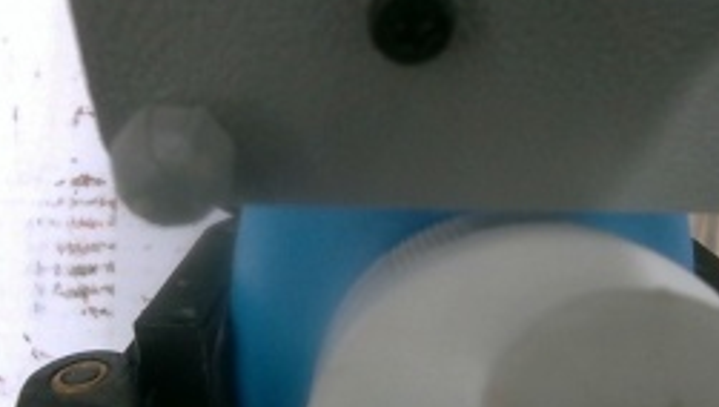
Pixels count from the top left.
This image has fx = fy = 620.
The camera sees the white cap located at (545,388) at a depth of 50 mm.
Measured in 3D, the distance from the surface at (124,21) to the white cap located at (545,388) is 42 mm.
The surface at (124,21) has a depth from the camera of 43 mm.
